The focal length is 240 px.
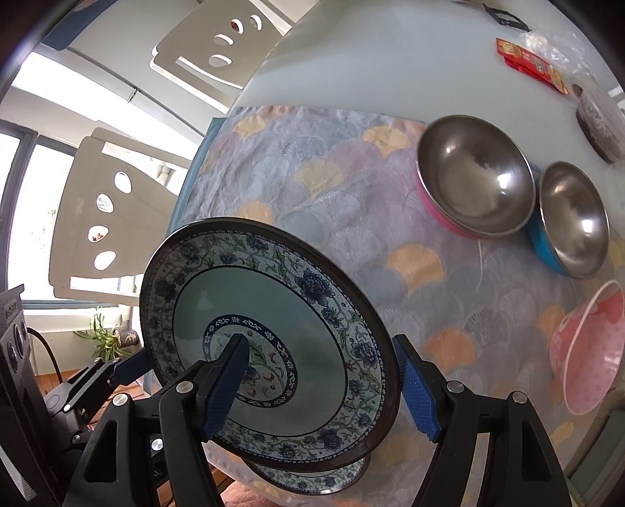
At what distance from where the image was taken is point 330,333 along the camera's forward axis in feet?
0.34

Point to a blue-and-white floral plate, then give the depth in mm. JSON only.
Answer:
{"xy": [254, 296], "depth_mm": 113}

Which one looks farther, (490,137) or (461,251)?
(461,251)

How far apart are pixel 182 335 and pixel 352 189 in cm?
23.1

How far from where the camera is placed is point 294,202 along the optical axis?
0.936ft

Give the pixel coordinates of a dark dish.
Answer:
(601, 117)

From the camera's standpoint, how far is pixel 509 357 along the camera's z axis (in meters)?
0.19

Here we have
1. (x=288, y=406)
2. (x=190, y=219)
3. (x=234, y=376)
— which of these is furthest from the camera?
(x=190, y=219)

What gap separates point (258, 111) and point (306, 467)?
429mm

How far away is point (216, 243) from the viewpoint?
0.346 ft

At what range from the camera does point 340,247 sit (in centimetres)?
26.6

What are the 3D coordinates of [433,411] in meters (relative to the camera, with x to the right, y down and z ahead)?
(0.039, 0.045, 0.061)

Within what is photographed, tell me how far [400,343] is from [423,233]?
180 millimetres

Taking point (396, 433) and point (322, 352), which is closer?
point (322, 352)

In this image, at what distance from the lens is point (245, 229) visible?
0.317 feet

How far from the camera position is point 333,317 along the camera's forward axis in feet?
0.33

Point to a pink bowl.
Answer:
[586,351]

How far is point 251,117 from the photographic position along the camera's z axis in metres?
0.31

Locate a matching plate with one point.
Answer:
(312, 479)

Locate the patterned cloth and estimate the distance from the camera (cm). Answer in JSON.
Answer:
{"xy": [351, 202], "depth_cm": 26.6}

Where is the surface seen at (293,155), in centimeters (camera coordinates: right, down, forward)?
(-2.7, -15.7, 29.0)

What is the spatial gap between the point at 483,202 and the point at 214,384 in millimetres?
240
